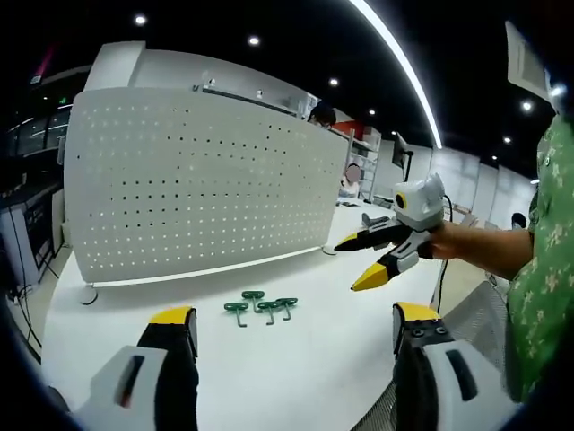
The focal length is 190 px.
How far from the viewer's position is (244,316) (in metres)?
0.295

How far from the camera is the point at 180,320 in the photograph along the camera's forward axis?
81mm

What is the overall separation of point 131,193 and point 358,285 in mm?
376

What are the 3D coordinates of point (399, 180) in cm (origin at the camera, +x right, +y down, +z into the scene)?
(297.3, -108.7, 454.0)

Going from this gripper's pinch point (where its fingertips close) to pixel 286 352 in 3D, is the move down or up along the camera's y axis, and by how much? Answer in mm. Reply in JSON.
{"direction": "down", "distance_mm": 149}

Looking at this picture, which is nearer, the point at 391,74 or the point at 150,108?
the point at 150,108

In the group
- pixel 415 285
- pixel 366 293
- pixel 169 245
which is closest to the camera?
pixel 169 245

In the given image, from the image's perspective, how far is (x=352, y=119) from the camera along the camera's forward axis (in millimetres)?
4352

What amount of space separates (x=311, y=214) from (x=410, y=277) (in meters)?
0.382

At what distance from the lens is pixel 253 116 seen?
338 millimetres

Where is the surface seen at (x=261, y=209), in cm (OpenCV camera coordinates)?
(-6.9, -2.3, 43.1)

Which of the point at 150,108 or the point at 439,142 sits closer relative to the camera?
the point at 150,108

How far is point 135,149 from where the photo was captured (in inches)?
8.61

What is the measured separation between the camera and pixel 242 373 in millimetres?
184

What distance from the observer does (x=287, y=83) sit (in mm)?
2871

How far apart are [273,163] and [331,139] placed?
206 mm

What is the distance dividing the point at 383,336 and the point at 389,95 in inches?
164.92

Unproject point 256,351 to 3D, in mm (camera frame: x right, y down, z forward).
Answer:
(-52, 194, 228)

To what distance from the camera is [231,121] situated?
1.033 feet

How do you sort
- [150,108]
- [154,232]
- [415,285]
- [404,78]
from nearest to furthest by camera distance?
[150,108], [154,232], [415,285], [404,78]

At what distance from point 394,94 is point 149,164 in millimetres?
4182

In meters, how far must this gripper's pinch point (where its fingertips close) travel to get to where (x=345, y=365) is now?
0.212

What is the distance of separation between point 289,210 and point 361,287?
0.312 meters

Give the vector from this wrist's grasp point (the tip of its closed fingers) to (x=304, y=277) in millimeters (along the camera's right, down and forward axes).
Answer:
(35, 90, 328)

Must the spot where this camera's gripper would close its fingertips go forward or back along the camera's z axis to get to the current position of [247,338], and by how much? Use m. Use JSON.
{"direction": "forward", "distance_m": 0.126}

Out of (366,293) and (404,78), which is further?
(404,78)

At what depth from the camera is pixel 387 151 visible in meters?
4.849
